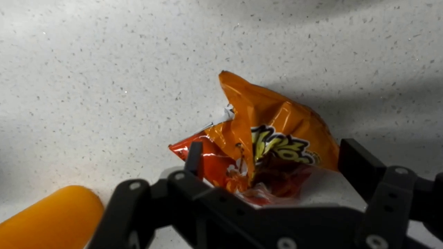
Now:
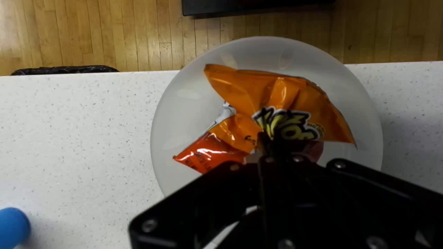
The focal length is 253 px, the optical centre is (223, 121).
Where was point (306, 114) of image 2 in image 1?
moved
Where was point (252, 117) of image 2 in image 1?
moved
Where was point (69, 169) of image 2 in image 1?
out of view
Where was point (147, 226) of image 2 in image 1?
on the gripper
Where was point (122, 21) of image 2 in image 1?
out of view
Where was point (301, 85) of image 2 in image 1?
moved
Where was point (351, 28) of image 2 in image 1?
out of view
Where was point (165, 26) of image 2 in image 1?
out of view
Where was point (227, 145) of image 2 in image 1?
moved
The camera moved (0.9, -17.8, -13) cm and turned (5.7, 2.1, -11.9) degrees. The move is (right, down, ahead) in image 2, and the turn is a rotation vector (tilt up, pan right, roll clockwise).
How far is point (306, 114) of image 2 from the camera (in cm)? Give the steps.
Same point in image 1: it moved, so can't triangulate
Depth by eye ≈ 15.4 cm
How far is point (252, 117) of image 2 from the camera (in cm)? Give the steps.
Same point in image 1: it moved, so can't triangulate
Depth by eye ≈ 15.8 cm
